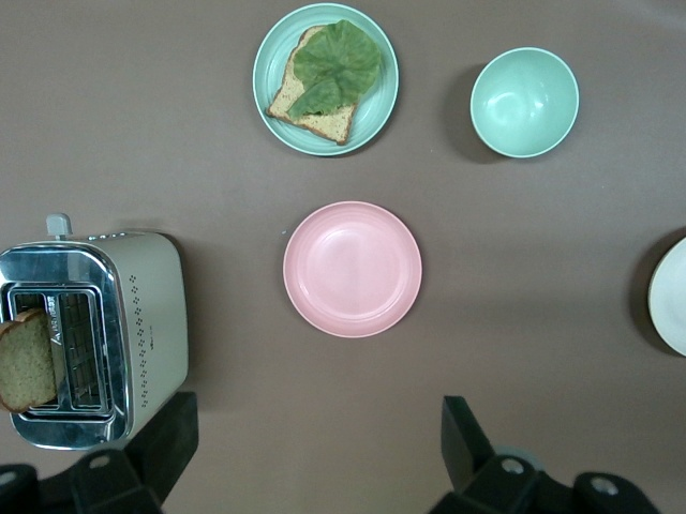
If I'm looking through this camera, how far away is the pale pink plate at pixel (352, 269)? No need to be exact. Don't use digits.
sixty-two centimetres
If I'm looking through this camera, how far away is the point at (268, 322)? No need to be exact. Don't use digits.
sixty-four centimetres
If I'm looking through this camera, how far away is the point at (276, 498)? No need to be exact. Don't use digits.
sixty-eight centimetres
